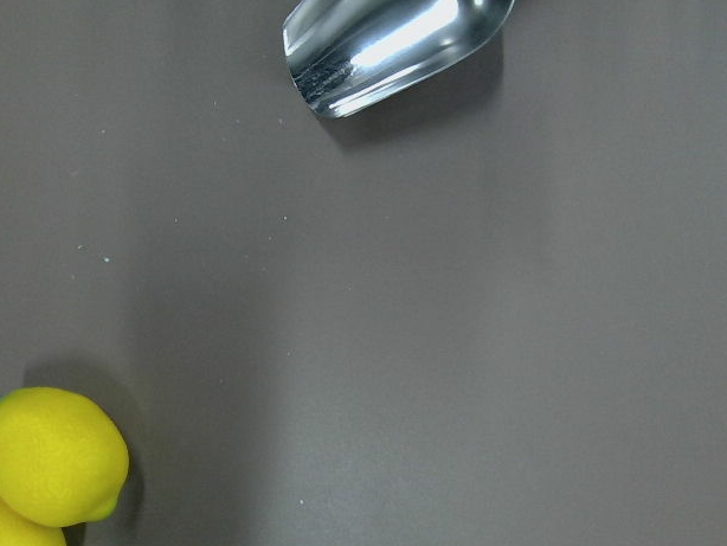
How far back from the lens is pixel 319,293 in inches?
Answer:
13.7 inches
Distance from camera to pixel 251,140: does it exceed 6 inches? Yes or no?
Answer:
yes
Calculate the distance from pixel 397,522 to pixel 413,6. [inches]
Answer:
12.4 inches
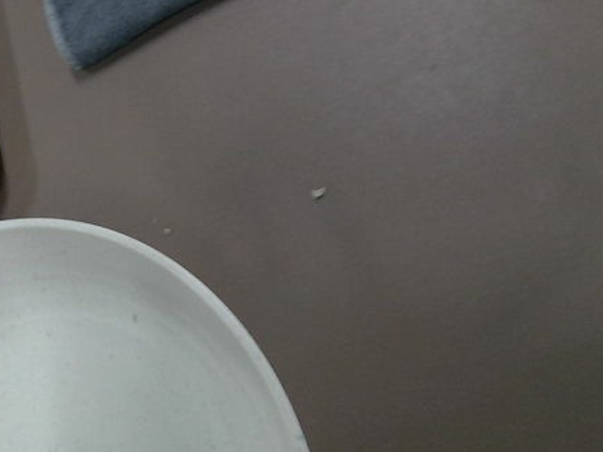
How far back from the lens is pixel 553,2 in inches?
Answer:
10.7 inches
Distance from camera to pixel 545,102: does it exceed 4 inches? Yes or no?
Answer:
yes
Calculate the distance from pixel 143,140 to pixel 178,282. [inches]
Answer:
6.0 inches
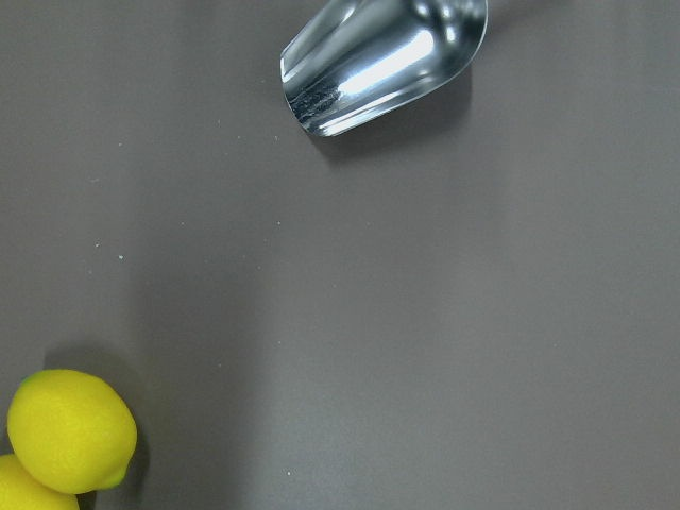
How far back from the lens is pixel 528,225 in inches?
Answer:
13.9 inches
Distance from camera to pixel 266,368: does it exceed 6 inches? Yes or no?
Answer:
yes
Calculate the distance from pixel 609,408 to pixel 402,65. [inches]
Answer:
11.1 inches
